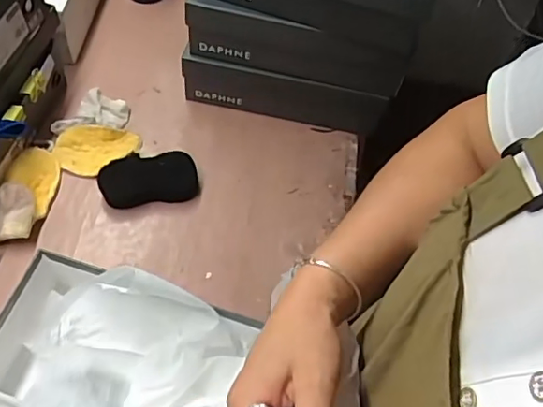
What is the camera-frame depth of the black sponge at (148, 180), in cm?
73.8
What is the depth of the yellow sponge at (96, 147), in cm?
76.0
